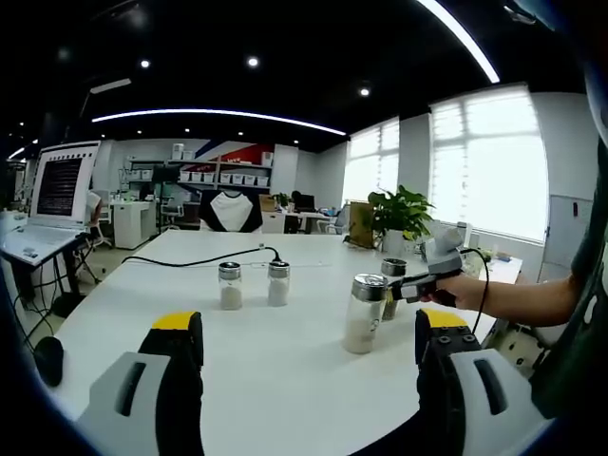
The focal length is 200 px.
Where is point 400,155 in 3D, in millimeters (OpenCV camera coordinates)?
(1439, -1140, 2849)

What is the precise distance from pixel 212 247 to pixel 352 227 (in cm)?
74.1

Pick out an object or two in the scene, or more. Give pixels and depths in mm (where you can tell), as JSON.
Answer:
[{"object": "black cable", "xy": [181, 265]}, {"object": "held bottle", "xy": [393, 272], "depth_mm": 361}]

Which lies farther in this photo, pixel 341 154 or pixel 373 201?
pixel 341 154

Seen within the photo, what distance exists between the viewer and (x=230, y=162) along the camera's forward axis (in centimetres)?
470.5

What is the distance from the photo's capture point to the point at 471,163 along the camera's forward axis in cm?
175.0

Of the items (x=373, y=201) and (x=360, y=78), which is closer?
(x=373, y=201)

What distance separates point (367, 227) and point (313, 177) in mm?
4847

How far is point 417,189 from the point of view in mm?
2559

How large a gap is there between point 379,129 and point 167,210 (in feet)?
17.039

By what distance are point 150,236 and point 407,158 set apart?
4.789 meters

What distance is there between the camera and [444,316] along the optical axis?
83 millimetres

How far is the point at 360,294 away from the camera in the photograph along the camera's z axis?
0.830 ft

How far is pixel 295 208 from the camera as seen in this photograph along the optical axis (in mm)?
3474

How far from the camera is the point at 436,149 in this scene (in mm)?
2237

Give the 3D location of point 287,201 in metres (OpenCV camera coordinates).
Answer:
(-0.400, -0.408, 3.331)

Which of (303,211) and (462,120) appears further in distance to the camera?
(303,211)

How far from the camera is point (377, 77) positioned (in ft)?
7.011
